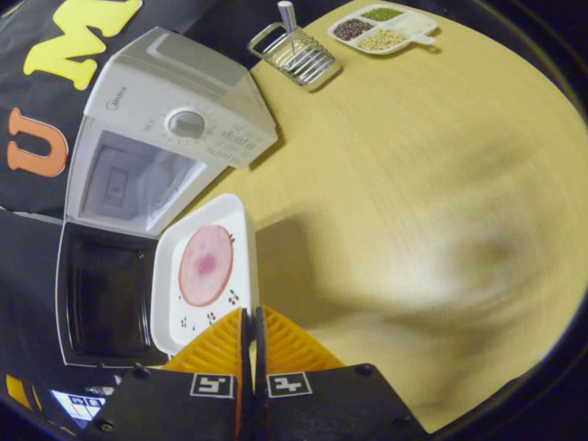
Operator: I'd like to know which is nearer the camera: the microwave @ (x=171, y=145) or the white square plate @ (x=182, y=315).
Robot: the white square plate
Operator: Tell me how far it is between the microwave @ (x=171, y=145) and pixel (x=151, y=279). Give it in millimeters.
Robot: 320 millimeters
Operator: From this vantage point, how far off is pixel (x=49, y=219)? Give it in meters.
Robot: 0.640 meters
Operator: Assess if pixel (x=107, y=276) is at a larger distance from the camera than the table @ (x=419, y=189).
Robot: yes
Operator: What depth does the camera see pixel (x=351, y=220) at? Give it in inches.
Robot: 9.1 inches
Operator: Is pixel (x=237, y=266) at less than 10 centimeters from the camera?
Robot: no
